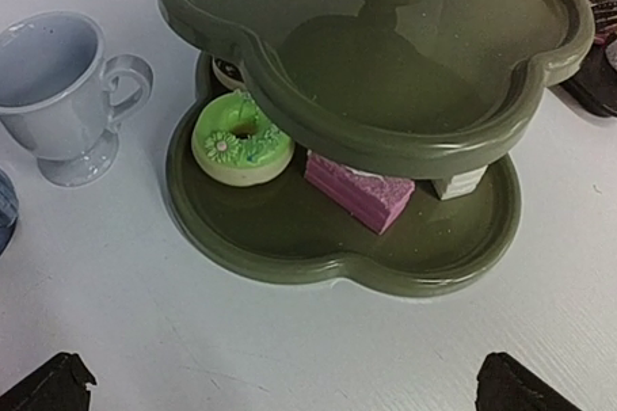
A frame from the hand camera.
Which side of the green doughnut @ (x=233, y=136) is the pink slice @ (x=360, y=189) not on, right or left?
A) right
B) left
B

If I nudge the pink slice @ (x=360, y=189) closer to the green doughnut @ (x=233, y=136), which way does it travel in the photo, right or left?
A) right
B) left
B

